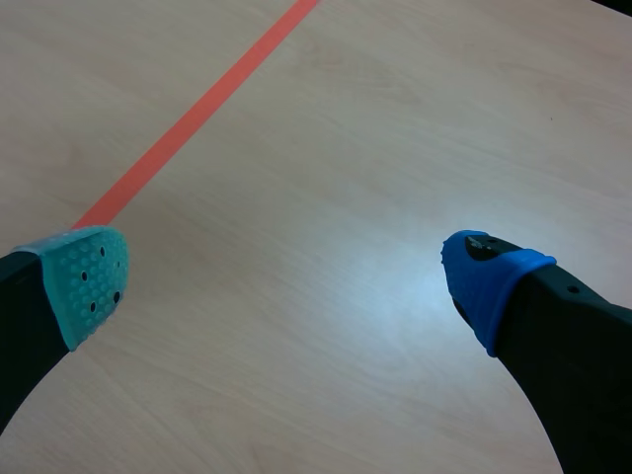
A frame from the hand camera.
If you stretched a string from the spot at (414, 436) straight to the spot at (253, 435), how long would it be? 10.8 centimeters.
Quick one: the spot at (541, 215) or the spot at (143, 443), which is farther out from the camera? The spot at (541, 215).
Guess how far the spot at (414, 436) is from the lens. 26.0 centimeters.
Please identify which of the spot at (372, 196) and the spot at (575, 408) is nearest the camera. The spot at (575, 408).
